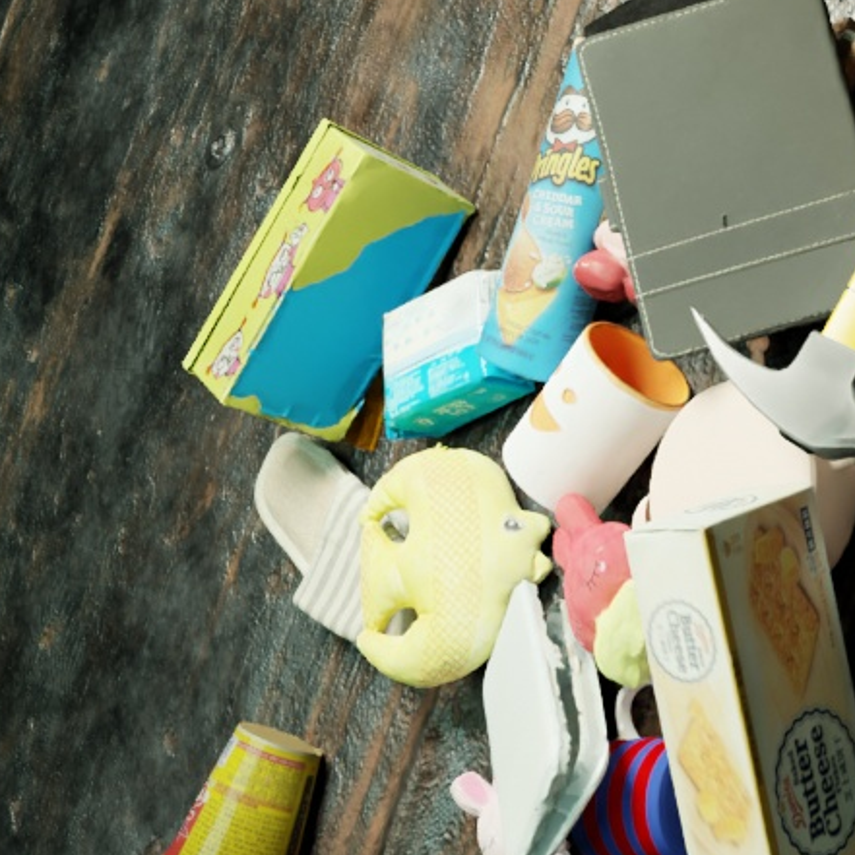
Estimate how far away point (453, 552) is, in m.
1.209
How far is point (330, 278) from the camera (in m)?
1.321
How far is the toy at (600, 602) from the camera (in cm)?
110.1
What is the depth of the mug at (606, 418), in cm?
116.8
